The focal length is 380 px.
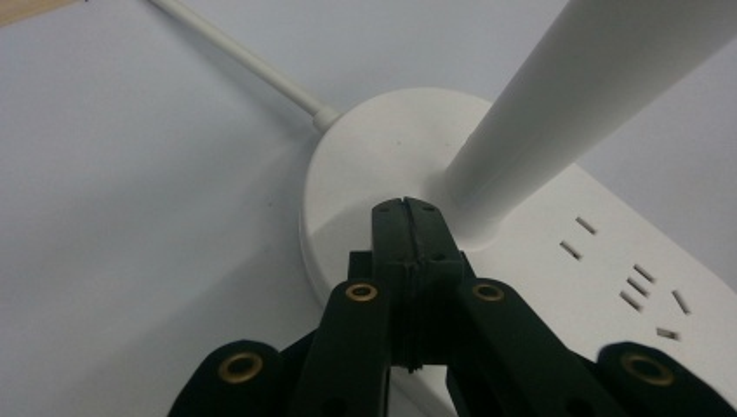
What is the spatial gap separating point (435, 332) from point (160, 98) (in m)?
0.144

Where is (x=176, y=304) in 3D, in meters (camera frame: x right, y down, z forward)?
(-0.063, 0.032, 0.123)

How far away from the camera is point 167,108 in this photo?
153 mm

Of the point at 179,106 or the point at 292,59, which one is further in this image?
the point at 292,59

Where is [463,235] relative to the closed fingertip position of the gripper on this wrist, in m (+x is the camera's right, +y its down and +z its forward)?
(0.019, 0.001, 0.000)

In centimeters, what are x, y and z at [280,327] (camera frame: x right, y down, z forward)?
(-2.9, 4.0, 12.6)

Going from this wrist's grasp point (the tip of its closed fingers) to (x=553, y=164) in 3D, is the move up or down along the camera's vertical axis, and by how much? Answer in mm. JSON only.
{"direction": "up", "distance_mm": 17}

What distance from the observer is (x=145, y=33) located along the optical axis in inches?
6.54

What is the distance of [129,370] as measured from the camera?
11.4cm

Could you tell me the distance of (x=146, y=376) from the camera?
0.374 feet

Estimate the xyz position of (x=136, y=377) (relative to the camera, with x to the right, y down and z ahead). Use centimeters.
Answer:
(-7.0, 5.1, 11.3)

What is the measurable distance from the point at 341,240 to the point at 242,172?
0.194ft

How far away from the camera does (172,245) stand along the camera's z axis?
0.131 meters

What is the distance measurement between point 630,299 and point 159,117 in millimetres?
184

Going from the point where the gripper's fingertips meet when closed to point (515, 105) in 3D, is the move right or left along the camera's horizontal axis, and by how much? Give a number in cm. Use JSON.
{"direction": "right", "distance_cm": 2.0}

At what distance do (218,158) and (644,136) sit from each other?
0.211 meters

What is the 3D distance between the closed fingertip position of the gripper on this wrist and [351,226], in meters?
0.015

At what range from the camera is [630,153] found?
7.51 inches

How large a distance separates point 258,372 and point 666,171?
22.0 cm

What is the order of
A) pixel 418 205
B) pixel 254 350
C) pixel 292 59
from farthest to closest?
pixel 292 59, pixel 418 205, pixel 254 350

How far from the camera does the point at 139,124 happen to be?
0.148m

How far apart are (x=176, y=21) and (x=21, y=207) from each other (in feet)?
0.331

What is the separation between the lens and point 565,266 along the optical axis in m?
0.122

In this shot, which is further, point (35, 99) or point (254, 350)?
point (35, 99)

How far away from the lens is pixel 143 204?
0.444 feet

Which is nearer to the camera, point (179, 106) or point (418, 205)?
point (418, 205)

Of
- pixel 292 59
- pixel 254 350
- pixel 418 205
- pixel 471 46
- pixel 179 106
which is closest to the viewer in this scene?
pixel 254 350
